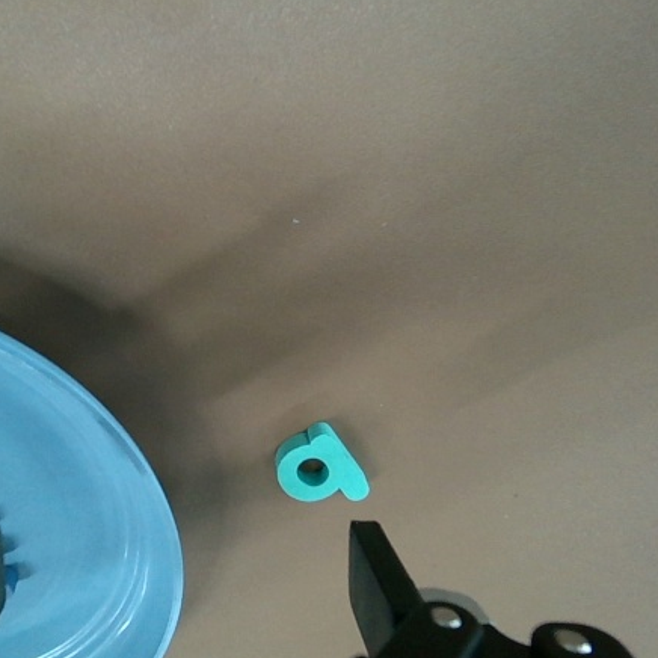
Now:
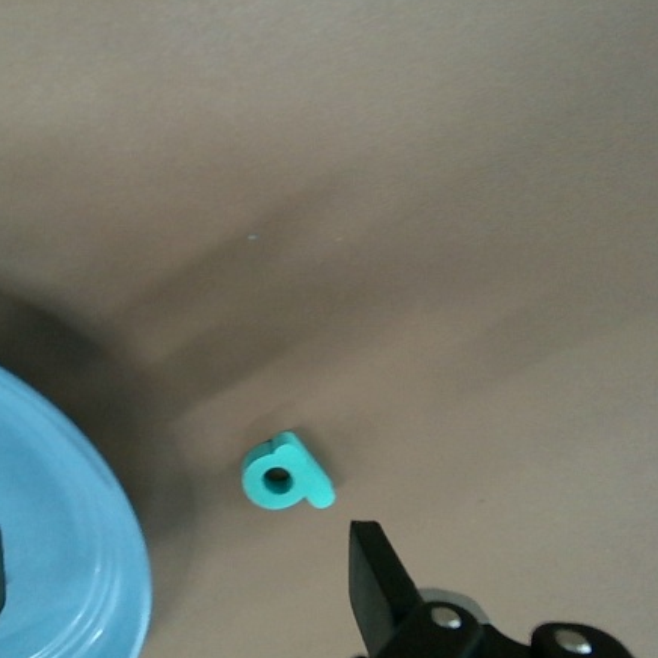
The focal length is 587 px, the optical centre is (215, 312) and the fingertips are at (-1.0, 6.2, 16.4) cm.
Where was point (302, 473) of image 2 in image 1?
[338, 464]
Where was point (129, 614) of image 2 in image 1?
[158, 606]
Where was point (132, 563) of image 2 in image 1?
[161, 554]
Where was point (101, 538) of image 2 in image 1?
[130, 528]
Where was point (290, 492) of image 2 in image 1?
[325, 484]
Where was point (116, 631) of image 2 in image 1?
[145, 622]
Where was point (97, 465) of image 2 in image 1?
[128, 453]
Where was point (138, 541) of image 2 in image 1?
[169, 531]
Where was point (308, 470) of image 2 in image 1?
[344, 461]
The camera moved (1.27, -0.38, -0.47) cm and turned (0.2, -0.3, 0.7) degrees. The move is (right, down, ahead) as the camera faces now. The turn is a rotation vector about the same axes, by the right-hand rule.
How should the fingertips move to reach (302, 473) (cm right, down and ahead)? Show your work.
In image 1: (338, 464)
Lens distortion: small
Corrected for the turn = (338, 464) rotated by (-0.2, 0.3, -0.7) degrees = (343, 465)
Shift in x = 343 - 302 = 41 px
Pixels from centre = 343 - 215 = 128 px
Depth = (focal length * move right - pixels from centre * move ahead) / shift = (587 * 1.27 - 128 * (-0.47)) / 41 = (745.49 - (-60.16)) / 41 = 805.65 / 41 = 19.6 cm
Right of the camera = (x - centre x) * depth / focal length = (302 - 215) * 19.6 / 587 = 2.9 cm
Down from the camera = (y - centre y) * depth / focal length = (473 - 312) * 19.6 / 587 = 5.4 cm
Offset = (right, down, depth) - fingertips = (2.9, 5.4, 19.6) - (-1.0, 6.2, 16.4) = (3.9, -0.8, 3.2) cm
Would closing now pinch that exact spot? no
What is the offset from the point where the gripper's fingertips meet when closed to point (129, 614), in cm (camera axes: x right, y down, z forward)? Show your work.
In image 1: (158, 606)
Lens distortion: small
Corrected for the turn = (158, 606) rotated by (-0.2, 0.3, -0.7) degrees = (165, 609)
Shift in x = 165 - 129 = 36 px
Pixels from centre = 165 - 215 = -50 px
Depth = (focal length * move right - pixels from centre * move ahead) / shift = (587 * 1.27 - (-50) * (-0.47)) / 36 = (745.49 - 23.5) / 36 = 721.99 / 36 = 20.1 cm
Right of the camera = (x - centre x) * depth / focal length = (129 - 215) * 20.1 / 587 = -2.9 cm
Down from the camera = (y - centre y) * depth / focal length = (614 - 312) * 20.1 / 587 = 10.3 cm
Offset = (right, down, depth) - fingertips = (-2.9, 10.3, 20.1) - (-1.0, 6.2, 16.4) = (-1.9, 4.1, 3.7) cm
Would closing now pinch that exact spot? no
